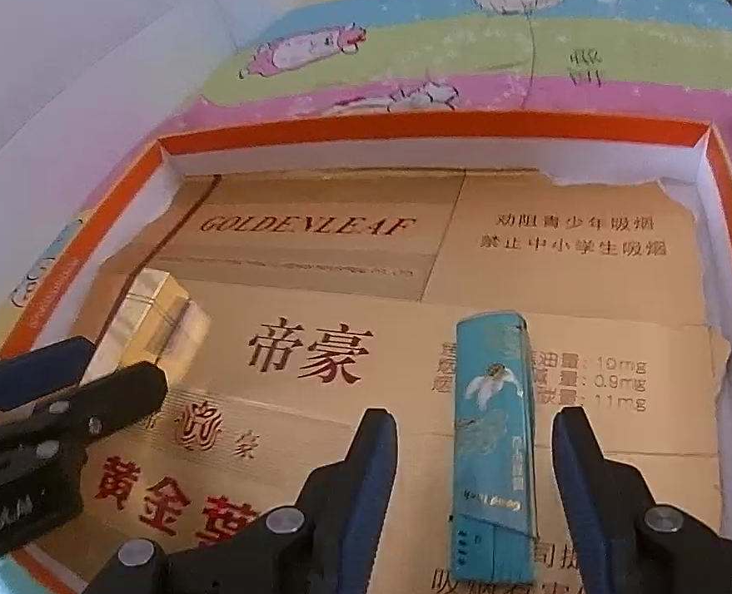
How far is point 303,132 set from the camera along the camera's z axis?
0.25 m

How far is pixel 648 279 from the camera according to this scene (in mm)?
163

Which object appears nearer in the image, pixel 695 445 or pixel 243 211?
pixel 695 445

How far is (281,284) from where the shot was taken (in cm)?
20.9

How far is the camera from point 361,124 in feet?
0.77

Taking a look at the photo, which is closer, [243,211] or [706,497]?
[706,497]

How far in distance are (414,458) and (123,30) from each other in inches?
16.28

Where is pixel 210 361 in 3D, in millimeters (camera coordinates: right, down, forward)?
(-61, 25, 192)

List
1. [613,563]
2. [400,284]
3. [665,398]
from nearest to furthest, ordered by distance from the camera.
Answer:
[613,563]
[665,398]
[400,284]

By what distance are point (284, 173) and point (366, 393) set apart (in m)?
0.15

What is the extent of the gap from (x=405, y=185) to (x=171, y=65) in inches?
12.74

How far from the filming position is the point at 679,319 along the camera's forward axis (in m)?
0.15

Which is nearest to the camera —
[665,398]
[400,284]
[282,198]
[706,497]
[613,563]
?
[613,563]

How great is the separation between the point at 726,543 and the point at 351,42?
0.44 meters

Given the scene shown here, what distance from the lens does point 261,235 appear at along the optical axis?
0.782 ft

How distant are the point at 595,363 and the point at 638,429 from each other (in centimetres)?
2.6

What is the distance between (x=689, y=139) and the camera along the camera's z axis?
0.17 metres

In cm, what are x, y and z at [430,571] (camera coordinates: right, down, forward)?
(1.5, 7.5, 12.5)

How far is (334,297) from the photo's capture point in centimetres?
19.5

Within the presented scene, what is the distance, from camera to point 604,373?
0.476ft

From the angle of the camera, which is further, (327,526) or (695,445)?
(695,445)

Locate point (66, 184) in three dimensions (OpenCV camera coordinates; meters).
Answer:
(-0.234, -0.082, 0.336)

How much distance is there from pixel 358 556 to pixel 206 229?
0.682 feet
